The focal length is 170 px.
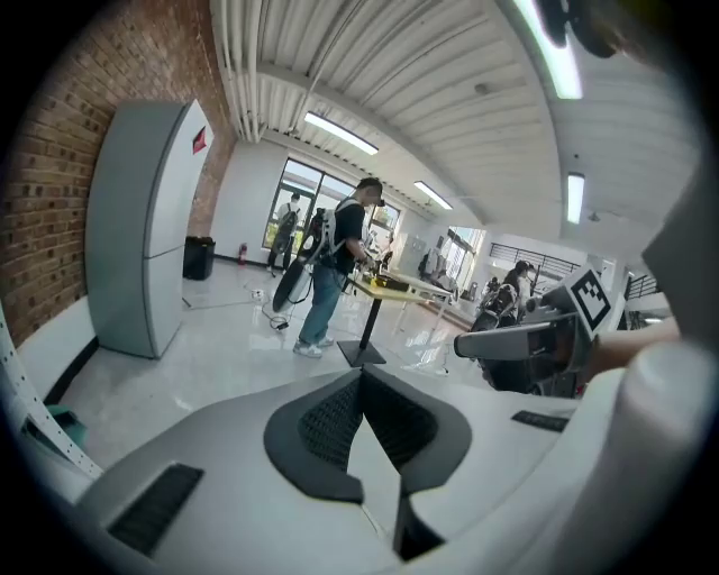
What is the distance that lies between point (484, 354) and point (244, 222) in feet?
13.197

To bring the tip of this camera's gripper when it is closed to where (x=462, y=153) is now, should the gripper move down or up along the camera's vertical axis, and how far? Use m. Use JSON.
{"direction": "up", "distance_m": 2.017}

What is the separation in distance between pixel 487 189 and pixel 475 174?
1.558 feet

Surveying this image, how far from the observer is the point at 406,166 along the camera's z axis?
9.598 feet

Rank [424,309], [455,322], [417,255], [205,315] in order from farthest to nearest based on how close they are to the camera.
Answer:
[417,255] → [424,309] → [455,322] → [205,315]

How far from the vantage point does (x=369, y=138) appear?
2.353m

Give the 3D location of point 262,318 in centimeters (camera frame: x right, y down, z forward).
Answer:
(-103.9, 35.0, 162.7)

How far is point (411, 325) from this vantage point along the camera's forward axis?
2861mm

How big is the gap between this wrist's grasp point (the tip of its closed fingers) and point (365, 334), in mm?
1519

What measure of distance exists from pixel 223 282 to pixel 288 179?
8.784ft

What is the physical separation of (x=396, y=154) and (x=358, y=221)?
254.6 cm

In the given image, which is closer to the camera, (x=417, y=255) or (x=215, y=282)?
(x=215, y=282)

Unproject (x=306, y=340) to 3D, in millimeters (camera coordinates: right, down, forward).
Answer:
(-450, 458, 1321)

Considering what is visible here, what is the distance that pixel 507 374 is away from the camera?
0.143 meters

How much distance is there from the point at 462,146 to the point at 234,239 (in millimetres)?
4318

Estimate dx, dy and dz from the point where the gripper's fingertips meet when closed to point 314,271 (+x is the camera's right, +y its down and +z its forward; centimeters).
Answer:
(-35.9, -15.9, 113.0)

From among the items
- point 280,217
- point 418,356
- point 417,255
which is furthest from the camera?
point 417,255

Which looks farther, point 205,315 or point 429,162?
point 429,162

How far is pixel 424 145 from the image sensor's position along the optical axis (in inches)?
82.63

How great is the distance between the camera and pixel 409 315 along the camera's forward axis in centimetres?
342.7

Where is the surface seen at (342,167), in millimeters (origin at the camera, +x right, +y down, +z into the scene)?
(-434, -2701, 3437)

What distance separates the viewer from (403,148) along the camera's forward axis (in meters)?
2.111

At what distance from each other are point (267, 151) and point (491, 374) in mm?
4355

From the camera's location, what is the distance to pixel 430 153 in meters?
2.232

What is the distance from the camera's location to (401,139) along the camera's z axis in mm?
2018

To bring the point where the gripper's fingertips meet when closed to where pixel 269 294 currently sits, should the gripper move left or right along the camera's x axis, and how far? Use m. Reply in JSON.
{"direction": "left", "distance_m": 1.309}

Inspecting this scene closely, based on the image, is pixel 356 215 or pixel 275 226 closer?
pixel 356 215
